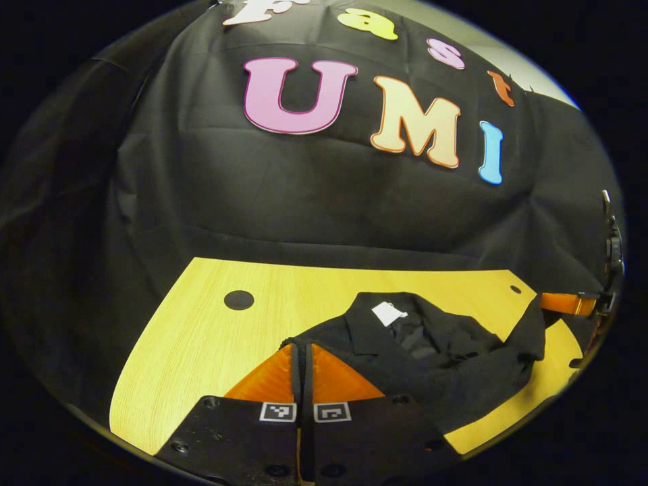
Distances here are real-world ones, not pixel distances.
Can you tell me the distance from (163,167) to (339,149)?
50.7 cm

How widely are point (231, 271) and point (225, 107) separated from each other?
480 mm

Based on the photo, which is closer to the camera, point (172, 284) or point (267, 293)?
point (267, 293)

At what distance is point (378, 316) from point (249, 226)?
43.8 cm

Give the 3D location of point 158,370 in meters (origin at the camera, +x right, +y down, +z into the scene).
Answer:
(-0.188, 0.171, 0.148)

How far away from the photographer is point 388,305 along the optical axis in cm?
34.7

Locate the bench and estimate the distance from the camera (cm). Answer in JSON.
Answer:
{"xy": [196, 323], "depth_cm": 24.1}

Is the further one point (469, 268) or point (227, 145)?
point (469, 268)

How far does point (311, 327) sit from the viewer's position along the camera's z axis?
11.29 inches

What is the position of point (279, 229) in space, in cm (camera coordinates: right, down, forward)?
(-12.4, -4.2, 59.3)

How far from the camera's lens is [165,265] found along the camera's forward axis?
1.870 feet

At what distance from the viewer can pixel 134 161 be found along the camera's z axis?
0.379 m

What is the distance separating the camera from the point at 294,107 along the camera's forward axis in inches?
17.39

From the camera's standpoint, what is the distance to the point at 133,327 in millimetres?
408

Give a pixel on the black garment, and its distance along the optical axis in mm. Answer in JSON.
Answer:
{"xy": [446, 358], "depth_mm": 231}

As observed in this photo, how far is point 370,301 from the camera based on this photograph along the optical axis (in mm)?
352

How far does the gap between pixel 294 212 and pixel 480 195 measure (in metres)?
0.674

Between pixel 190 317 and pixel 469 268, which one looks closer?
pixel 190 317

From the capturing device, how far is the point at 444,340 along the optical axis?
0.883ft
